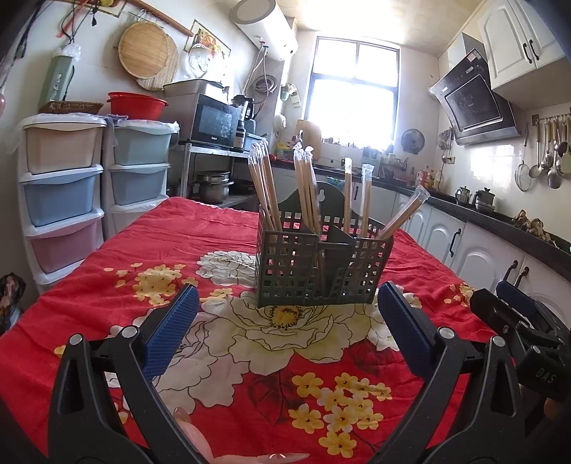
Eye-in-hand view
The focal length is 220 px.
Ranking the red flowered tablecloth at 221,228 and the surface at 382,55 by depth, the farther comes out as the surface at 382,55.
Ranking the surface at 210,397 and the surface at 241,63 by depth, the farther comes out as the surface at 241,63.
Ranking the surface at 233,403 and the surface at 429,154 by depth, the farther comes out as the surface at 429,154.
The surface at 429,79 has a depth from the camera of 185 cm.
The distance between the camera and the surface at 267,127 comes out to 224 cm.
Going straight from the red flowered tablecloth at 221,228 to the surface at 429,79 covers 305 cm.
